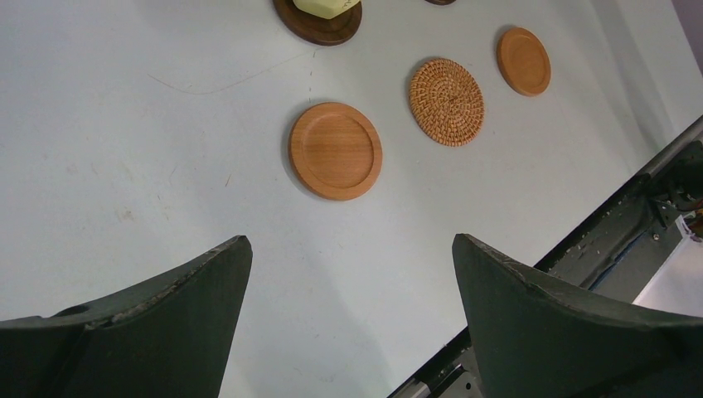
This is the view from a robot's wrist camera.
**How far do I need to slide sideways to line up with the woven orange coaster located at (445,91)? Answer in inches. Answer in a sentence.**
Measured sideways from the fingers, the position of the woven orange coaster located at (445,91) is 4.0 inches right.

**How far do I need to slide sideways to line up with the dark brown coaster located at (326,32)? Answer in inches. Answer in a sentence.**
Measured sideways from the fingers, the position of the dark brown coaster located at (326,32) is 0.9 inches left.

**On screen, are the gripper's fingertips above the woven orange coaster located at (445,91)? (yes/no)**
No.

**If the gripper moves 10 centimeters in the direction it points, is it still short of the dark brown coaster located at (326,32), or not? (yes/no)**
yes

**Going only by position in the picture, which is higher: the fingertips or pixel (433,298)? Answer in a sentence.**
In the picture, the fingertips appear higher than pixel (433,298).

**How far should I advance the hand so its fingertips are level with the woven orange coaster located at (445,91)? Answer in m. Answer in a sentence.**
The axial distance from the jaws to the woven orange coaster located at (445,91) is 0.255 meters.

